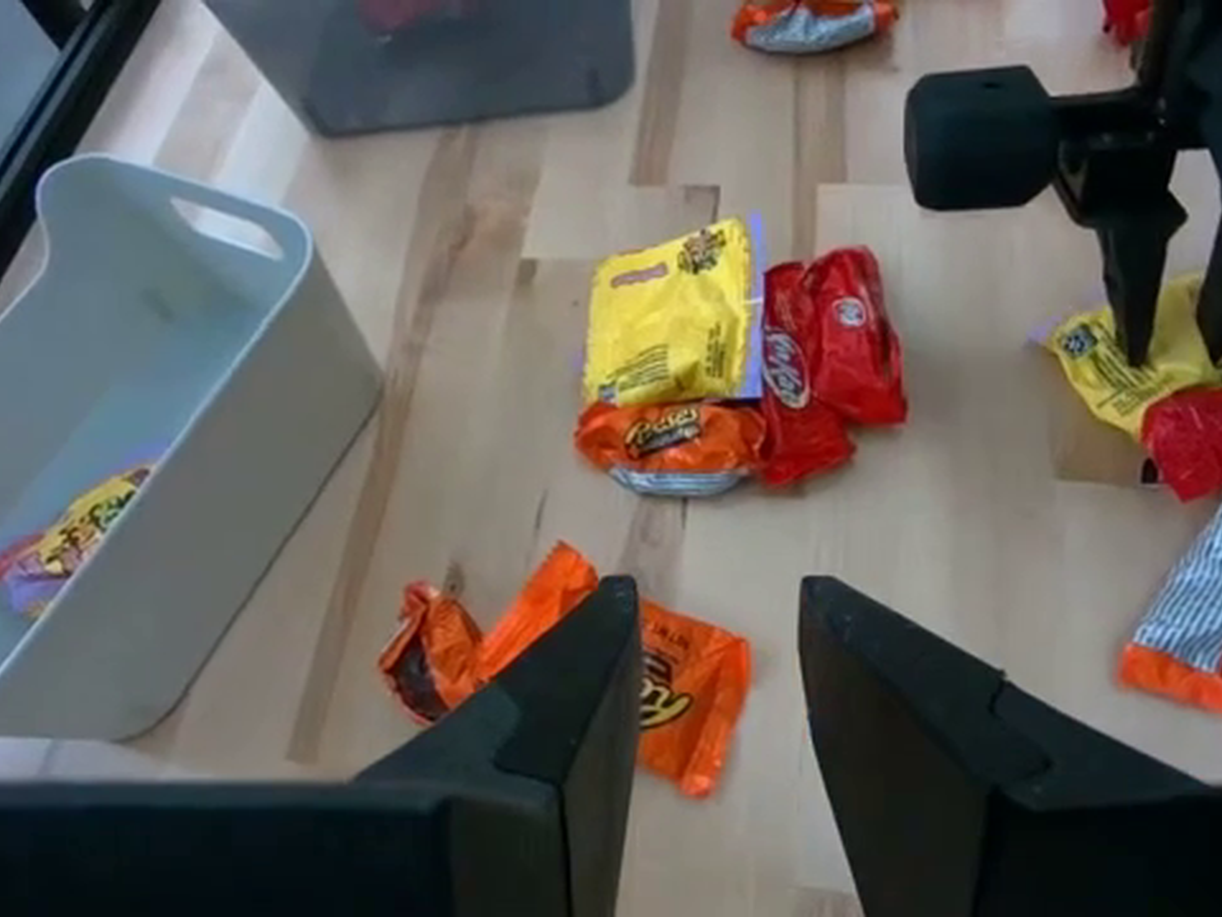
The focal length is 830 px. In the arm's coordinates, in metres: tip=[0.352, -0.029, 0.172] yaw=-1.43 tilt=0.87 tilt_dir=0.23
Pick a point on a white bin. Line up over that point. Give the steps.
White bin: at (82, 434)
Where the gripper would land: (743, 798)
Offset right in the picture ≈ -0.278 m
Offset up in the picture ≈ 0.153 m
Picture right, in the arm's axes = (cos(yaw), sin(yaw)) = (cos(-1.43), sin(-1.43)) = (0.140, -0.990)
Picture up, in the arm's axes = (-sin(yaw), cos(yaw)) = (0.990, 0.140)
Move = offset right · picture right + offset up · picture up = -0.278 · (0.140, -0.990) + 0.153 · (0.990, 0.140) = (0.113, 0.297) m
Target = tip + move = (0.352, -0.029) + (0.113, 0.297) = (0.465, 0.268) m
Length of the move = √(0.113² + 0.297²) = 0.318 m
Lined up already (within 0.02 m)? 0.318 ≥ 0.02, so no
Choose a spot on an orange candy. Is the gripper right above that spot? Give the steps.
Orange candy: at (693, 696)
Where the gripper would land: (743, 798)
Offset right in the picture ≈ -0.014 m
Offset up in the picture ≈ 0.029 m
Picture right, in the arm's axes = (cos(yaw), sin(yaw)) = (cos(-1.43), sin(-1.43)) = (0.140, -0.990)
Picture up, in the arm's axes = (-sin(yaw), cos(yaw)) = (0.990, 0.140)
Move = offset right · picture right + offset up · picture up = -0.014 · (0.140, -0.990) + 0.029 · (0.990, 0.140) = (0.027, 0.018) m
Target = tip + move = (0.352, -0.029) + (0.027, 0.018) = (0.379, -0.011) m
Length of the move = √(0.027² + 0.018²) = 0.032 m
Lined up (within 0.02 m)? 0.032 ≥ 0.02, so no
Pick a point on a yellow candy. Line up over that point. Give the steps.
Yellow candy: at (67, 538)
Where the gripper would land: (743, 798)
Offset right in the picture ≈ -0.253 m
Offset up in the picture ≈ 0.095 m
Picture right, in the arm's axes = (cos(yaw), sin(yaw)) = (cos(-1.43), sin(-1.43)) = (0.140, -0.990)
Picture up, in the arm's axes = (-sin(yaw), cos(yaw)) = (0.990, 0.140)
Move = offset right · picture right + offset up · picture up = -0.253 · (0.140, -0.990) + 0.095 · (0.990, 0.140) = (0.059, 0.264) m
Target = tip + move = (0.352, -0.029) + (0.059, 0.264) = (0.411, 0.235) m
Length of the move = √(0.059² + 0.264²) = 0.271 m
Lined up already (within 0.02 m)? 0.271 ≥ 0.02, so no
